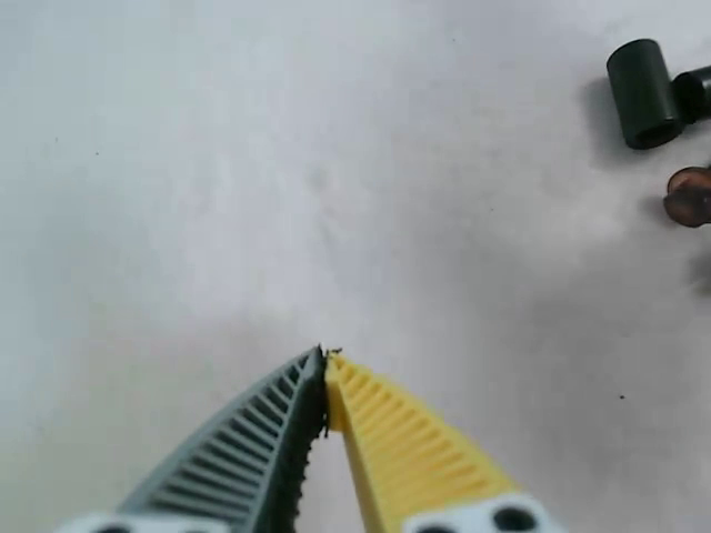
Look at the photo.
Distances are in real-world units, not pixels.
> Could you work out the distance between point (640,379) and point (242,23)?
20.0 cm
> Checking: how far is point (640,379) from my camera right now?
15.3 cm
> What is the Euclidean distance between point (554,429) and point (200,198)?
14.4 cm
> Guess how far point (554,429) is from the lens.
14.9 cm
> Estimate the distance that separates point (608,101) and point (29,319).
22.4 cm
> does point (29,319) sit further than 8.2 cm away from the lens
Reply YES or NO.
YES
> Estimate how far from the lens point (662,341) is.
15.7 cm
> I want to know how far point (608,101) is from the camera.
18.6 cm
